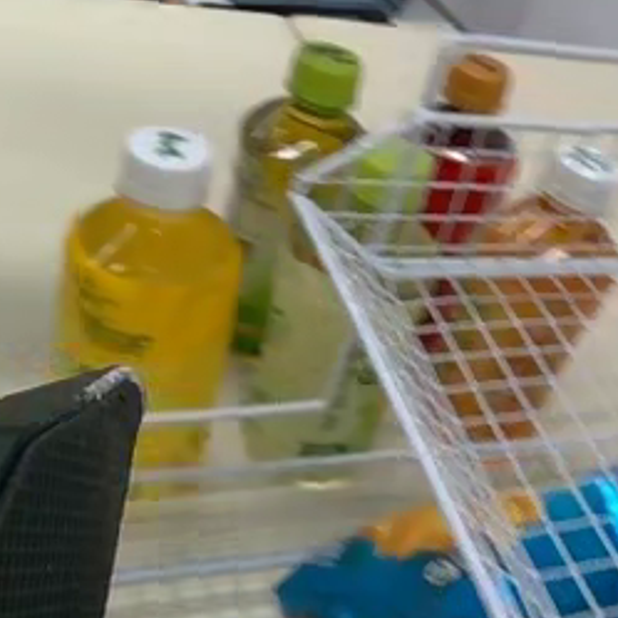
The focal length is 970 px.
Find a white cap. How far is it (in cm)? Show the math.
Pixel: (162, 172)
Edges: (123, 162), (209, 174)
Size in pixels = √((209 − 123)² + (174 − 162)²) = 87 px
Actual size ≈ 2.8 cm
Distance = focal length × actual size / size in pixels = 970 × 2.8 / 87 = 31.2 cm
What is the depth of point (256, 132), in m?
0.398
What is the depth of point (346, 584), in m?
0.327
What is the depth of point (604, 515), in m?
0.307
